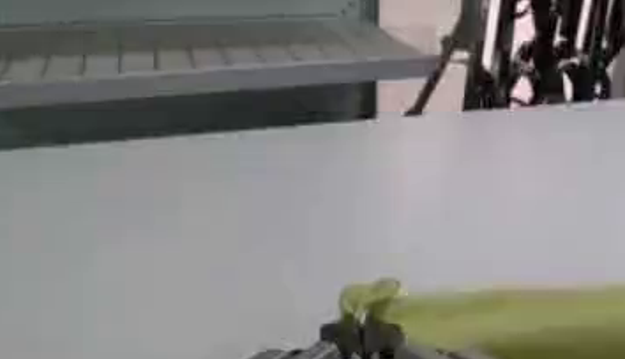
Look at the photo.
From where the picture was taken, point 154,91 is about 93.3 cm away.
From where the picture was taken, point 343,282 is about 32.5 cm away.
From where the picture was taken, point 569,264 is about 34.3 cm away.
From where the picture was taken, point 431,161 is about 47.7 cm away.
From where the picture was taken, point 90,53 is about 101.2 cm away.
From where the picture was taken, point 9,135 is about 120.5 cm away.
